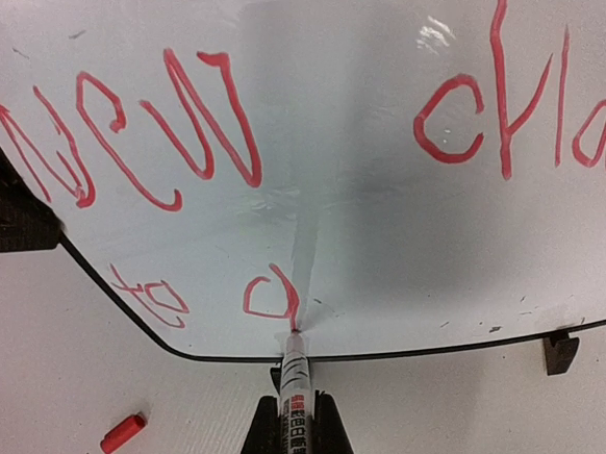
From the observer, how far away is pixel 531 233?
0.106 m

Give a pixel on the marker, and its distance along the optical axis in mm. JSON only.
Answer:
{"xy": [294, 388], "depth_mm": 92}

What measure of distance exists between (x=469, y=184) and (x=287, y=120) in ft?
0.178

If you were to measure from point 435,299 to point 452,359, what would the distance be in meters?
0.076

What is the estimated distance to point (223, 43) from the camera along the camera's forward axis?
7.2 cm

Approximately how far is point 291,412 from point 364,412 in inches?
5.06

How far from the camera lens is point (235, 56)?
7.4 centimetres

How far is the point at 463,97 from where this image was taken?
7.7cm

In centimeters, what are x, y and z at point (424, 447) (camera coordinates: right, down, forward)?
(7.0, 12.6, 17.1)

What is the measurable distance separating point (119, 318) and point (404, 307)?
212 millimetres

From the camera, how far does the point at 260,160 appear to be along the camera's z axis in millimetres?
96

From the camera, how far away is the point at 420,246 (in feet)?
0.380

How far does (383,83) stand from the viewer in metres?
0.077

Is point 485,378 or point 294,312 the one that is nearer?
point 294,312

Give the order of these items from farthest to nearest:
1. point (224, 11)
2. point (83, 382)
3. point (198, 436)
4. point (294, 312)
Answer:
point (83, 382) > point (198, 436) > point (294, 312) > point (224, 11)

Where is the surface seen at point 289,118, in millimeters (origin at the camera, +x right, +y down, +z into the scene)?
(-3, -27, 86)

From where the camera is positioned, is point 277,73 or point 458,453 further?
point 458,453

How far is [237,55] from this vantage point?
74 mm
